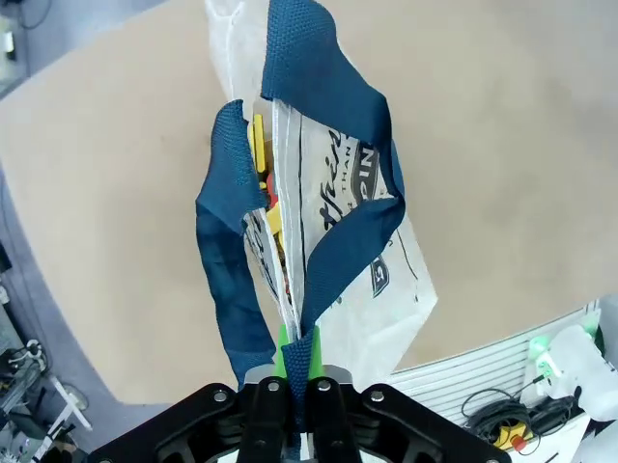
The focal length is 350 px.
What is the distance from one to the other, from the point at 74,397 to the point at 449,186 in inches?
95.81

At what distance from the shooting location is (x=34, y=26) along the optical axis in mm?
999

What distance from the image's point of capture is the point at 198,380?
0.528m

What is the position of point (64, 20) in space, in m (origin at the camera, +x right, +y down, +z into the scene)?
(-0.992, -0.913, 1.010)

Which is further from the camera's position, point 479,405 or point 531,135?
point 479,405

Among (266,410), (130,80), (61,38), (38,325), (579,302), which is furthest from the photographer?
(38,325)

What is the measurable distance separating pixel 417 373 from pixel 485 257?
0.367 m

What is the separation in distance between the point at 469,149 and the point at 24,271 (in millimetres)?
2081

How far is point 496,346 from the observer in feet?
2.279

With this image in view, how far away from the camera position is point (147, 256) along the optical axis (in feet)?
1.475

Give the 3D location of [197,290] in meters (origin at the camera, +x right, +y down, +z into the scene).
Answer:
(-0.145, 0.072, 0.470)

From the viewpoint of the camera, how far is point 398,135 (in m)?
0.404

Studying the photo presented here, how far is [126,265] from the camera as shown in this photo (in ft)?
1.489

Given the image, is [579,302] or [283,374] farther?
[579,302]

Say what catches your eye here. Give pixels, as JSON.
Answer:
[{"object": "navy handles", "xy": [333, 232]}]

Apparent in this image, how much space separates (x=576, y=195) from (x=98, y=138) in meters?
0.710

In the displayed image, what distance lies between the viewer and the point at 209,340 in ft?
1.640

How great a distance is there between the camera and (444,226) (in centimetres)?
44.8
